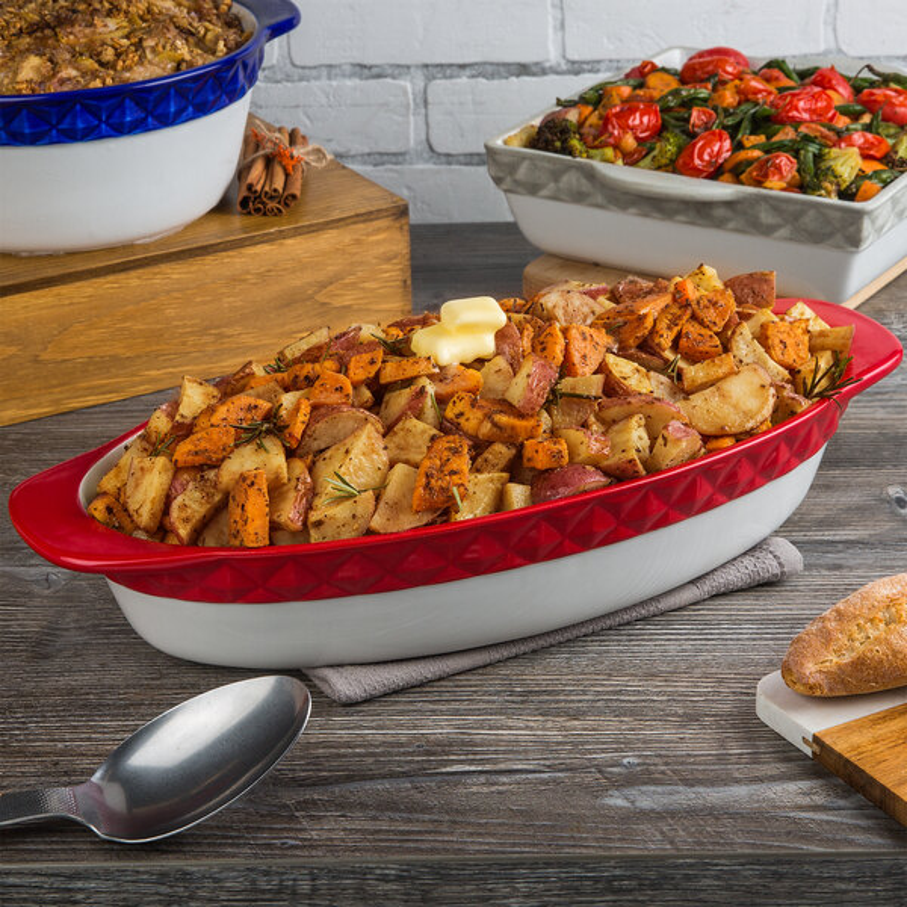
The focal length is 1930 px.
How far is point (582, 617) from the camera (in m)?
0.887
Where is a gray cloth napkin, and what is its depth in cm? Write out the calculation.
Position in the image: (463, 661)
Endpoints: (327, 693), (798, 557)
Span in the image = √((798 - 327)² + (693 - 557)²) = 490 px
Physical span ≈ 22.5 cm
Distance from the camera = focal length · physical span / span in the image = 1930 · 22.5 / 490 = 88.6 cm
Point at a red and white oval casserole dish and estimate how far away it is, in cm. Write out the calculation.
Position in the image: (445, 560)
Endpoints: (40, 554), (807, 487)
Span in the image = √((807 - 40)² + (554 - 487)²) = 770 px
Physical span ≈ 33.9 cm
Distance from the camera = focal length · physical span / span in the image = 1930 · 33.9 / 770 = 85.0 cm
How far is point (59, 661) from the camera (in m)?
0.901
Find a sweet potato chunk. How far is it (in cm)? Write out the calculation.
Position in the image: (248, 510)
Endpoints: (245, 546), (253, 469)
Span in the image = √((253 - 245)² + (546 - 469)²) = 77 px
Physical span ≈ 3.3 cm
Distance from the camera = focal length · physical span / span in the image = 1930 · 3.3 / 77 = 82.7 cm
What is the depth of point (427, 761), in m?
0.829
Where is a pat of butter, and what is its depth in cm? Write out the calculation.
Position in the image: (461, 331)
Endpoints: (416, 354), (502, 310)
Span in the image = √((502 - 416)² + (354 - 310)²) = 97 px
Physical span ≈ 4.5 cm
Distance from the camera = focal length · physical span / span in the image = 1930 · 4.5 / 97 = 89.5 cm
